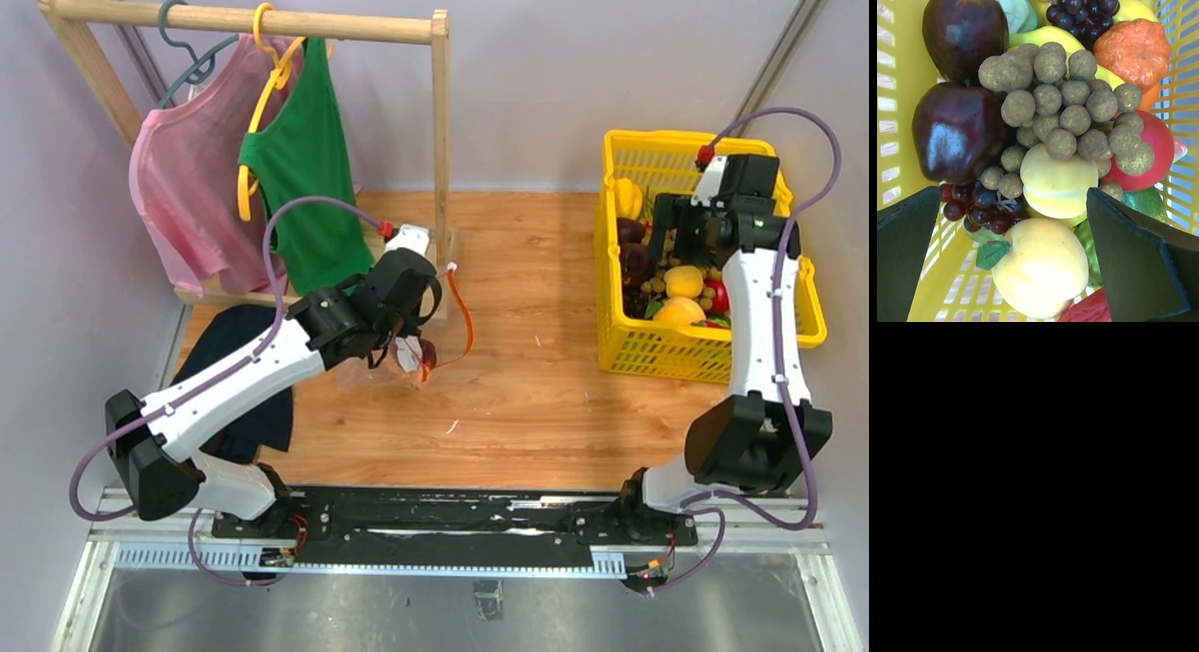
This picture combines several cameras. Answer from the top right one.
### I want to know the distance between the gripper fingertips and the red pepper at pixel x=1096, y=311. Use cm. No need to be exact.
It's 13cm.

